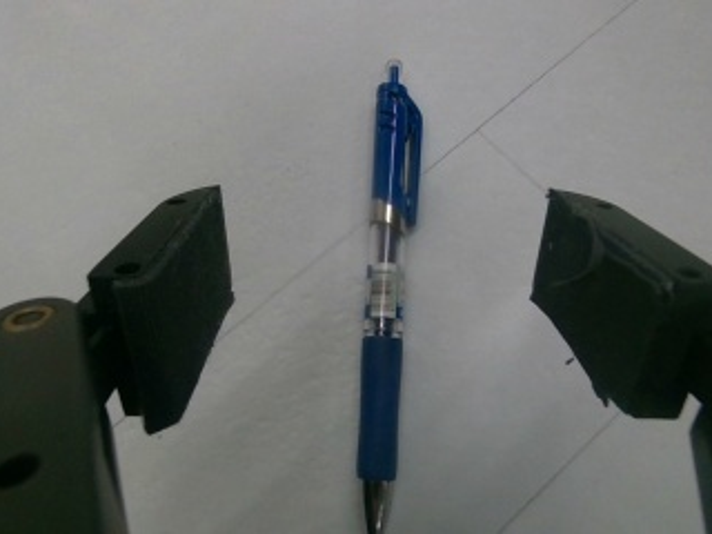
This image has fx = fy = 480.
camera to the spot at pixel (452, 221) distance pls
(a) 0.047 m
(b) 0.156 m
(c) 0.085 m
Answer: (b) 0.156 m
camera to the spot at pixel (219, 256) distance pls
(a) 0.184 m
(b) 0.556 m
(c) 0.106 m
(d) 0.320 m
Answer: (c) 0.106 m
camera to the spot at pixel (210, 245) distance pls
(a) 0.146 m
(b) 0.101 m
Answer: (b) 0.101 m
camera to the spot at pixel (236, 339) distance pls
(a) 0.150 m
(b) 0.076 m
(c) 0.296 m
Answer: (a) 0.150 m
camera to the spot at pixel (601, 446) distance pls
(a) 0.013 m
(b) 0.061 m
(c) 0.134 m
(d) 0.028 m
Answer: (c) 0.134 m
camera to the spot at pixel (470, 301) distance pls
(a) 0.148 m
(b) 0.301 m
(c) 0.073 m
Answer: (a) 0.148 m
